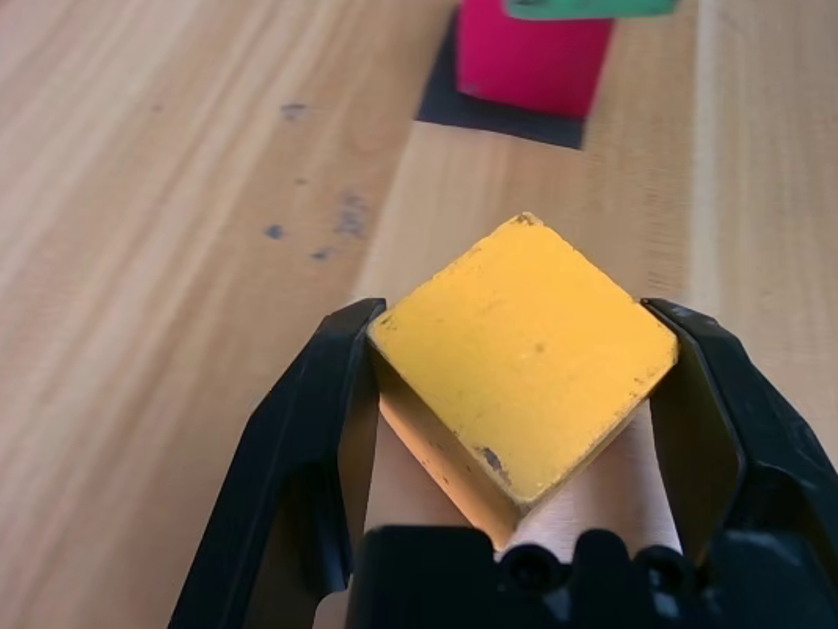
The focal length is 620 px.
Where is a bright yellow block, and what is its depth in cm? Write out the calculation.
Pixel: (520, 361)
Edge pixels: (428, 280), (593, 450)
Size in pixels = sqrt((593 - 428)^2 + (450 - 280)^2) = 237 px
Actual size ≈ 3.7 cm
Distance = focal length * actual size / size in pixels = 620 * 3.7 / 237 = 9.7 cm
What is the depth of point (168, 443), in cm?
12.5
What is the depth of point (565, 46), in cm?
16.1
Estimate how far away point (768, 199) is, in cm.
16.8
